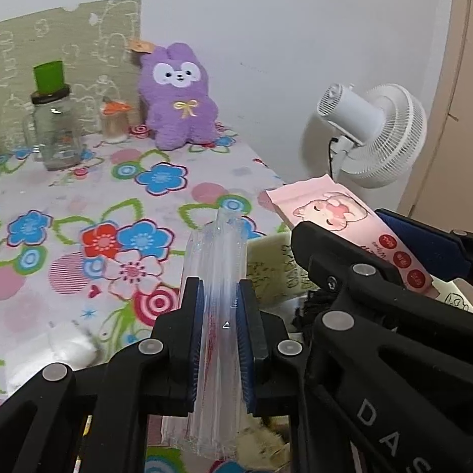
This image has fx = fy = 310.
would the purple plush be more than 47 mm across Yes
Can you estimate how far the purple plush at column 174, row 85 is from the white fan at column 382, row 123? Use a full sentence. The segment joining the white fan at column 382, row 123 and the purple plush at column 174, row 85 has a length of 499 mm.
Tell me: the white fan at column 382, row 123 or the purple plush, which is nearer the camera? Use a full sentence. Comparing the white fan at column 382, row 123 with the purple plush, the nearer to the camera is the purple plush.
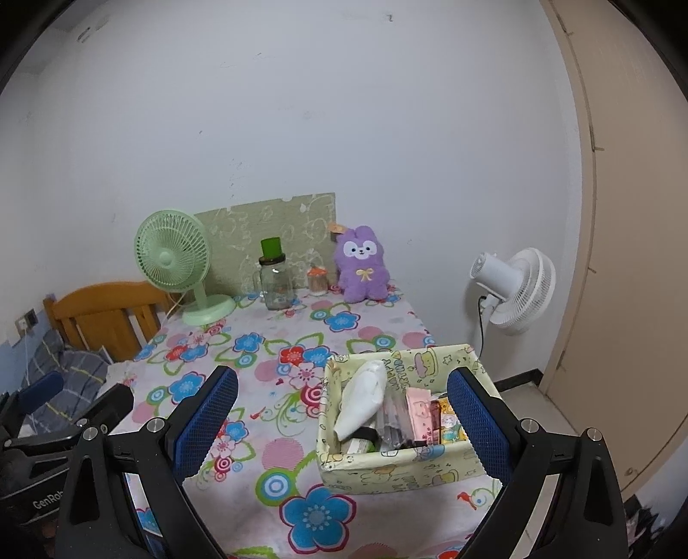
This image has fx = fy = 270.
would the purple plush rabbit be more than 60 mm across Yes
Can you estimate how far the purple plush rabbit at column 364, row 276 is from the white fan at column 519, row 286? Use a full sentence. The segment joining the white fan at column 519, row 286 and the purple plush rabbit at column 364, row 276 has a length of 473 mm.
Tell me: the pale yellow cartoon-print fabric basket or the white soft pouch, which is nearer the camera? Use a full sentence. Comparing the pale yellow cartoon-print fabric basket with the white soft pouch, the nearer to the camera is the pale yellow cartoon-print fabric basket.
